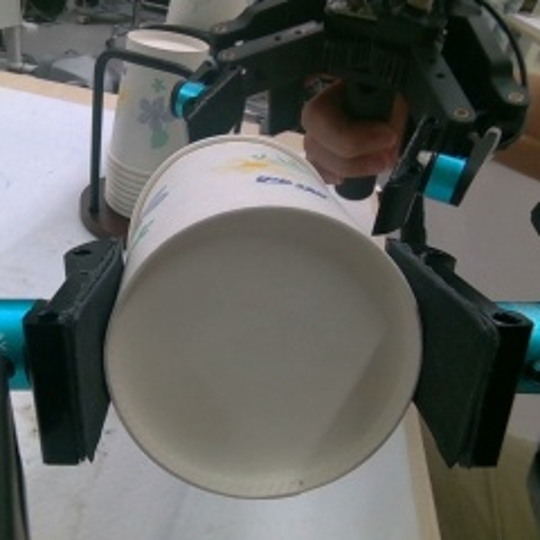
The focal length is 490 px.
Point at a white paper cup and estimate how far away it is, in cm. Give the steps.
Location: (264, 334)
Endpoints: (128, 426), (359, 231)
Size in pixels = sqrt((359 - 128)^2 + (426 - 231)^2) = 302 px
Real size: about 5.2 cm
Distance from the camera = focal length * real size / size in pixels = 490 * 5.2 / 302 = 8.4 cm
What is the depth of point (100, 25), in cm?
363.8
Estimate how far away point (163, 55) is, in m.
0.30
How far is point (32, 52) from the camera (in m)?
2.83
